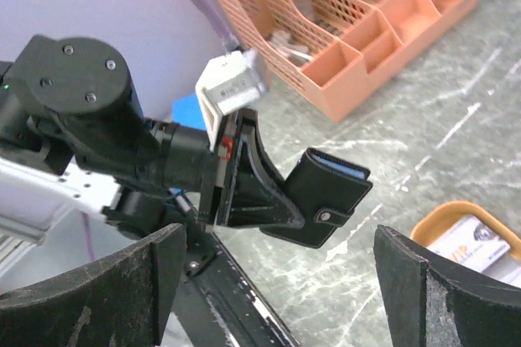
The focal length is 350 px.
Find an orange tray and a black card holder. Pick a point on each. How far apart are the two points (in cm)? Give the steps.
Orange tray: pixel (448, 213), depth ≈ 43.6 cm
Black card holder: pixel (327, 185), depth ≈ 32.6 cm
Gap in the image plane ≈ 16.6 cm
Depth gap = 43.6 - 32.6 = 11.0 cm
Straight-line distance = √(gap in the image plane² + depth gap²) = √(16.6² + 11.0²) = 19.9 cm
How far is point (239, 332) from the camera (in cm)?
49.2
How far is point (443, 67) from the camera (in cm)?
57.1
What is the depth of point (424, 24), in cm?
59.7
